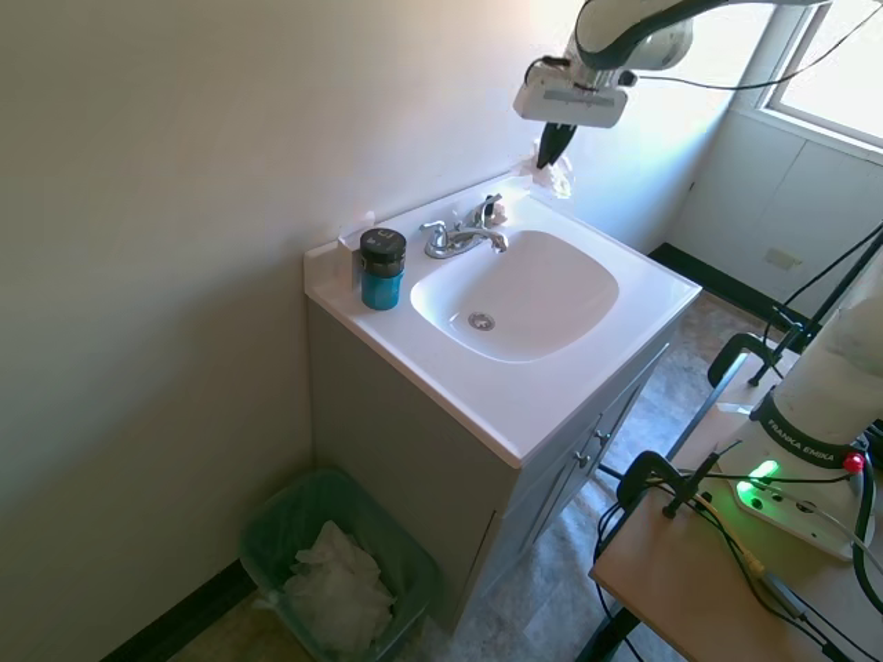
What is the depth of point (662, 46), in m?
0.733
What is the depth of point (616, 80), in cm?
87.1
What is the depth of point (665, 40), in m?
0.729
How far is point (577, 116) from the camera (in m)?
0.919
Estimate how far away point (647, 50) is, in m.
0.724
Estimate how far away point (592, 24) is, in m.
0.701
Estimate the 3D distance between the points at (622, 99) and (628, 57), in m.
0.213
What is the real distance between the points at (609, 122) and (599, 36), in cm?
26.7
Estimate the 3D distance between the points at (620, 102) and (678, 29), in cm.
19.3
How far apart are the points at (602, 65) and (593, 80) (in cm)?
13.4
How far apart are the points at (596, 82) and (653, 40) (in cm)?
13.9
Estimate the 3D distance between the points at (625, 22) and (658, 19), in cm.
4.2
